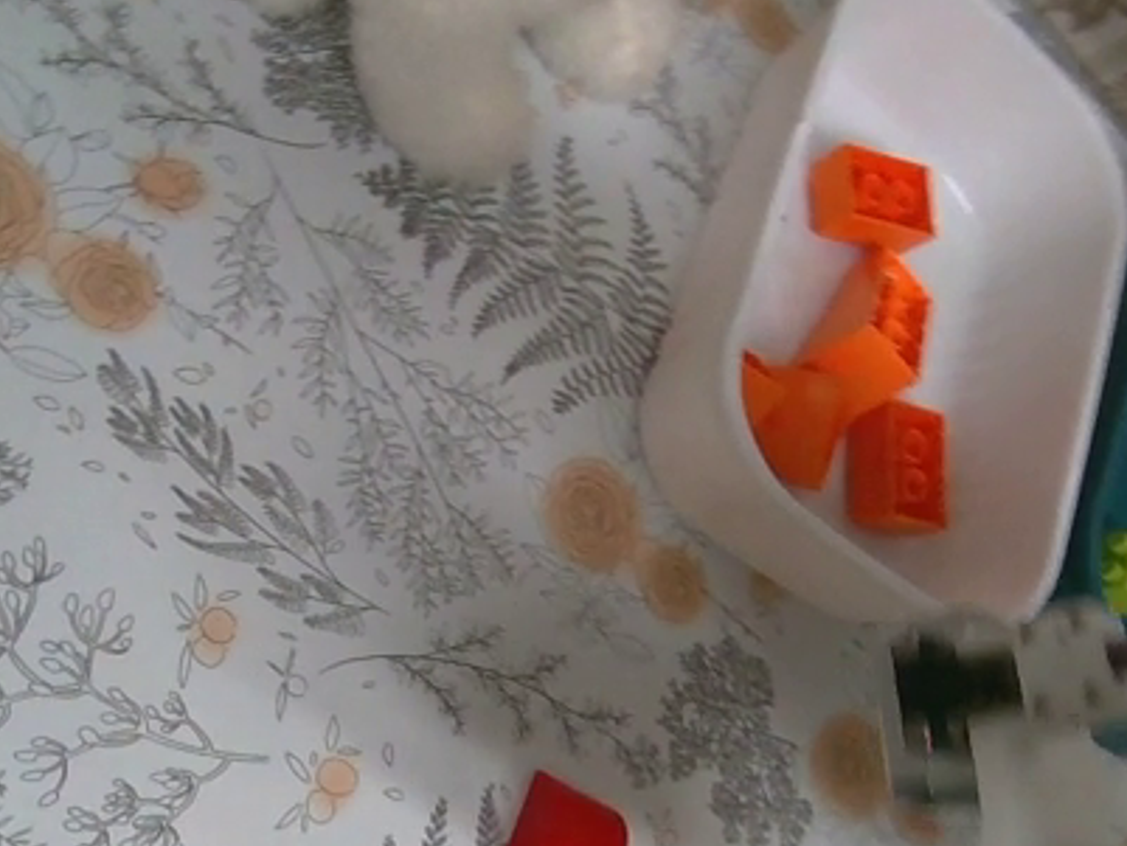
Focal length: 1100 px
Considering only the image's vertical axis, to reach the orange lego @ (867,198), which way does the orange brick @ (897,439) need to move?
up
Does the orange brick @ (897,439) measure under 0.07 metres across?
yes
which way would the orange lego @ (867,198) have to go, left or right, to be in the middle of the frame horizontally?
left
